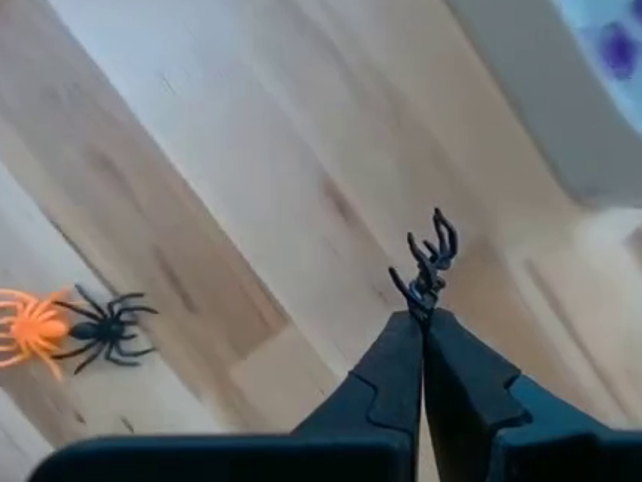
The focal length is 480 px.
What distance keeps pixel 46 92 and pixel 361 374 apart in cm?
16.0

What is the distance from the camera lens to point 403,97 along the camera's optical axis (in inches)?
7.56

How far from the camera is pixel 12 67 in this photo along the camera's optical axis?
177 mm

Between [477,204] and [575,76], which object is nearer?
[575,76]

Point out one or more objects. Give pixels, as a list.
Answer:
- black spider (427, 265)

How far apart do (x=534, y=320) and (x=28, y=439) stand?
191 mm

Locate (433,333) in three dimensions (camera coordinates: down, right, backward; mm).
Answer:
(18, 21, -89)

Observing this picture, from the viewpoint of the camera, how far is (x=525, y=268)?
19.5cm

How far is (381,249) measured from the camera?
0.19m

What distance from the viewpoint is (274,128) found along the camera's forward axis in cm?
18.6

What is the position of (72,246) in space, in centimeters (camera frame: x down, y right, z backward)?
(0.2, -8.4, -17.6)

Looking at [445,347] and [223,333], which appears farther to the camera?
[223,333]

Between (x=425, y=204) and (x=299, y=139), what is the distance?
2.19 inches

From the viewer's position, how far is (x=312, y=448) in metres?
0.04

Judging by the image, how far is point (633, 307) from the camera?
20.0 centimetres

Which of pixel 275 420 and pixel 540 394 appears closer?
pixel 540 394

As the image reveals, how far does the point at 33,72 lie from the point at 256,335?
0.12 m

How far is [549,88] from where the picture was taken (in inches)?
6.54
